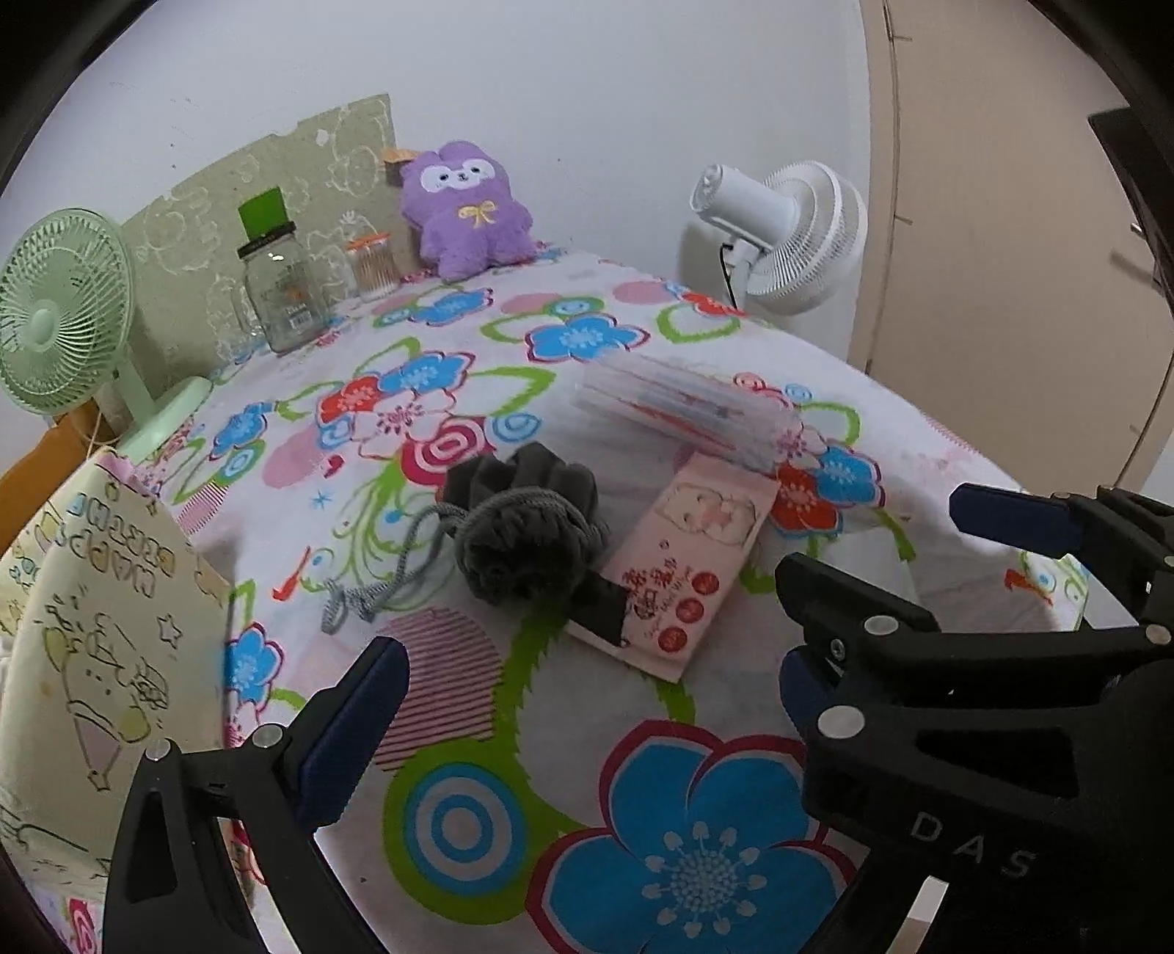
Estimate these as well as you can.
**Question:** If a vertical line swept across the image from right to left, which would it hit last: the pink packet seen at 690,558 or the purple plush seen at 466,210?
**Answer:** the purple plush

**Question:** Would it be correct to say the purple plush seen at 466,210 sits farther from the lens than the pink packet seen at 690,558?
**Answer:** yes

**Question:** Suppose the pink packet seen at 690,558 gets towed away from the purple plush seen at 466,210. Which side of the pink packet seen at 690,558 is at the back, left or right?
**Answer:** left

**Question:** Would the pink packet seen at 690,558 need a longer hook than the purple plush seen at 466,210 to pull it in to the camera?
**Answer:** no

